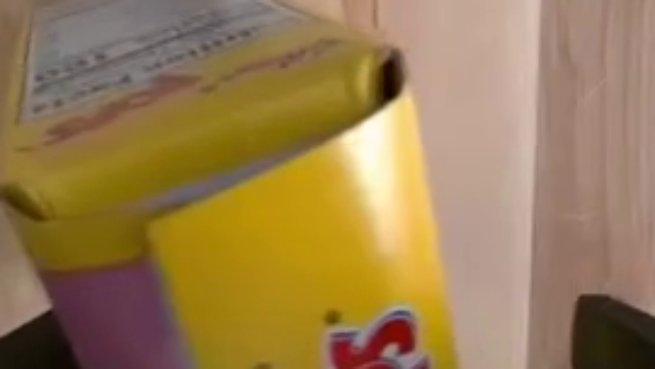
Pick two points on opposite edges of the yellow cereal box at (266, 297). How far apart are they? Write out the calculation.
True size ≈ 3.4 cm
Edges: (68, 333), (440, 267)
Size in pixels = √((440 - 68)² + (333 - 267)²) = 378 px
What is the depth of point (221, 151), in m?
0.07
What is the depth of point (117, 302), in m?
0.07
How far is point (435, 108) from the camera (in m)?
0.20
